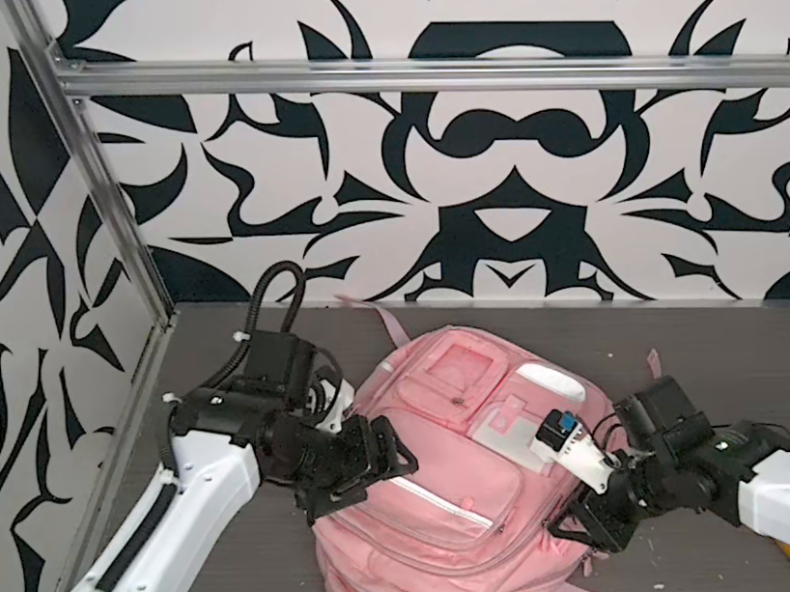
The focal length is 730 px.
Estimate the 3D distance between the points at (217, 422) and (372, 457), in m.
0.187
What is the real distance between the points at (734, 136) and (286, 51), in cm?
63.3
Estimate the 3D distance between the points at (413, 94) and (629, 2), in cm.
29.8
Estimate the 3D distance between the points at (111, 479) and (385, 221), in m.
0.569
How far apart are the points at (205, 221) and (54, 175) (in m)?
0.218
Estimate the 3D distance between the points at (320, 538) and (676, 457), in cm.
44.7
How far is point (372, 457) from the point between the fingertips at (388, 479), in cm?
10.1
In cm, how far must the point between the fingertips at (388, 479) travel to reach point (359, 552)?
10.9
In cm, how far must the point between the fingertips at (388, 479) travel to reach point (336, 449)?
11.4
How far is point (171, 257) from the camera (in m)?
1.203
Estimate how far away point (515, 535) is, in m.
0.858
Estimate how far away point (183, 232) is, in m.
1.171
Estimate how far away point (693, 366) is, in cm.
119.0
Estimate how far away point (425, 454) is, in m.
0.947
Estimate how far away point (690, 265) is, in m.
1.232
